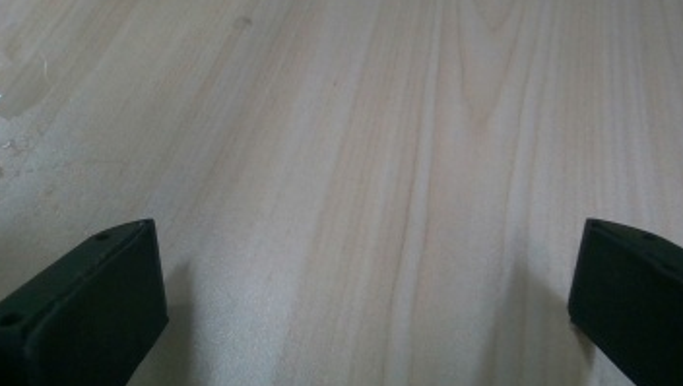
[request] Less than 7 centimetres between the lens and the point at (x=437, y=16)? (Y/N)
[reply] N
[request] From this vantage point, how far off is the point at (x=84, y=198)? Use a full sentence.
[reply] From where the picture was taken, the point at (x=84, y=198) is about 10.7 centimetres away.
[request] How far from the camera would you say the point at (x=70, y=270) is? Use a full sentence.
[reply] The depth of the point at (x=70, y=270) is 6.0 centimetres.
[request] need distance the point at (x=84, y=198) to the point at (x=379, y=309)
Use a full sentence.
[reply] The Euclidean distance from the point at (x=84, y=198) to the point at (x=379, y=309) measures 8.0 centimetres.
